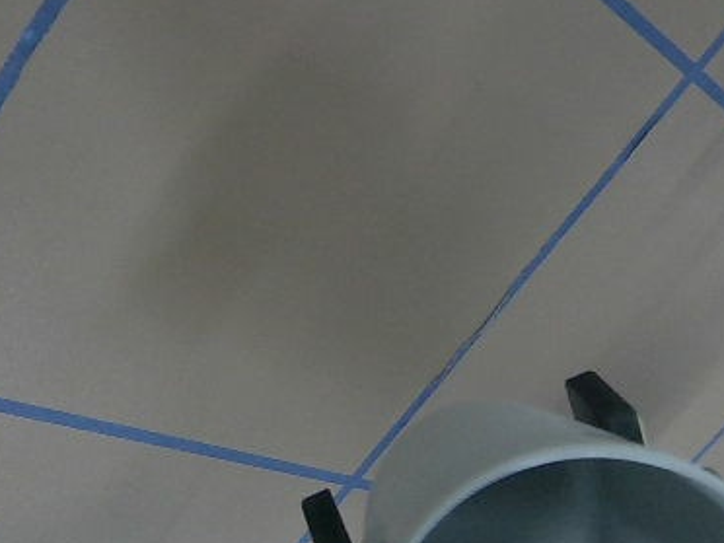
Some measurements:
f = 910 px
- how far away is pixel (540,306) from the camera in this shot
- The camera is 696mm from pixel (540,306).
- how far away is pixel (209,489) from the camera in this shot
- The camera is 653mm from pixel (209,489).
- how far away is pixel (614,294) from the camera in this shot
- The camera is 728mm from pixel (614,294).
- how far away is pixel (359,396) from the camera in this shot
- The camera is 665mm from pixel (359,396).
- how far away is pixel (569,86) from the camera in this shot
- The camera is 576mm from pixel (569,86).
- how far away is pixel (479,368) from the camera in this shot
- The camera is 709mm from pixel (479,368).
